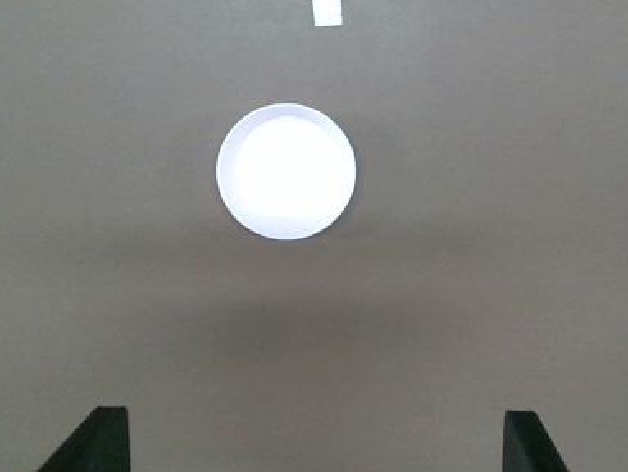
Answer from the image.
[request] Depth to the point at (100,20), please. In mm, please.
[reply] Around 567 mm
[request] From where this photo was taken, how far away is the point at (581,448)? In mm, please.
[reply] Around 658 mm
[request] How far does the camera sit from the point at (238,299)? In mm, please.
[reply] Around 622 mm
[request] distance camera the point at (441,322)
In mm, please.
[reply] Around 628 mm
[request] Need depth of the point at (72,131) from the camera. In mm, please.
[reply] Around 588 mm
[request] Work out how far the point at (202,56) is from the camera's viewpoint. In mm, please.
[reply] Around 574 mm
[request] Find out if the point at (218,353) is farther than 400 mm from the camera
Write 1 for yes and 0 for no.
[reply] 1
